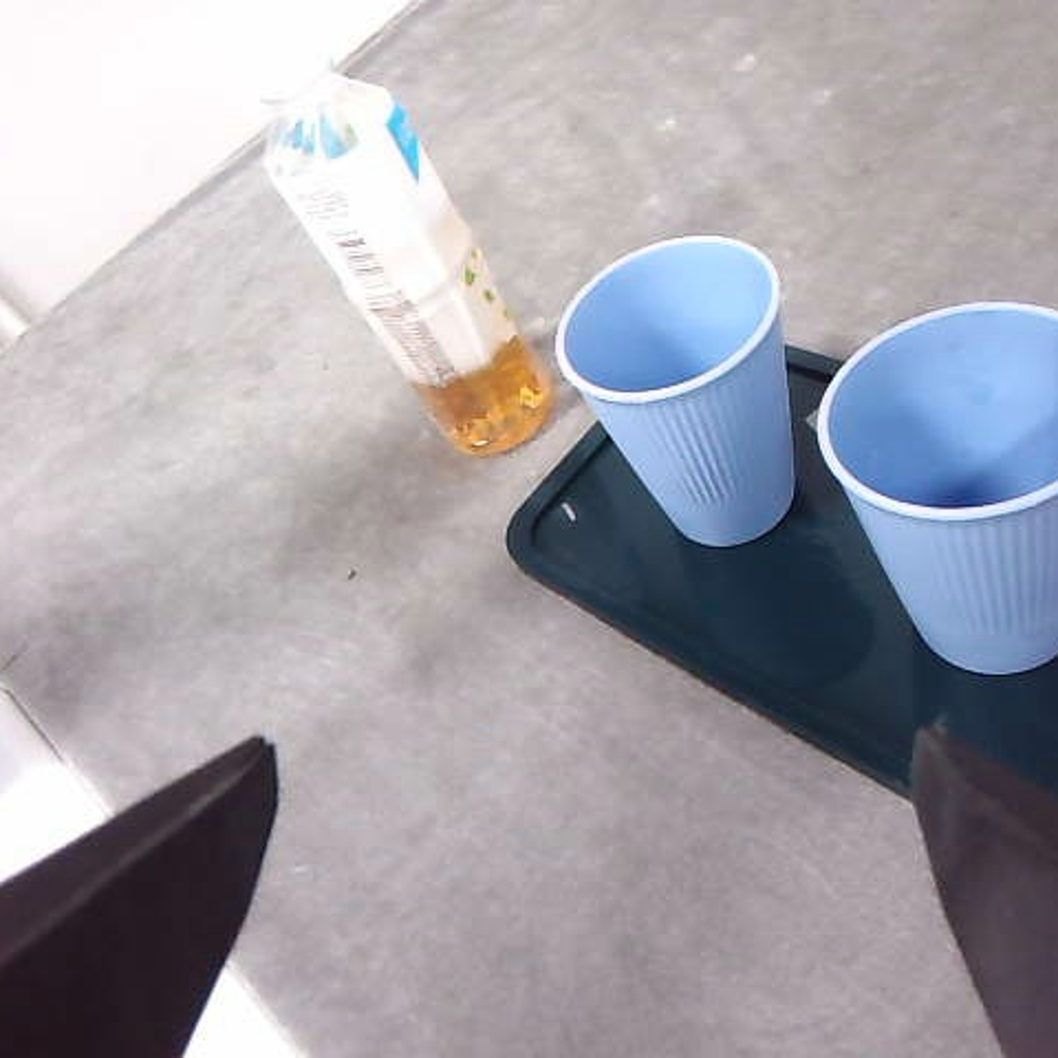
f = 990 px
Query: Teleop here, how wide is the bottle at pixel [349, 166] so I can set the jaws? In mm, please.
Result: Around 60 mm across.
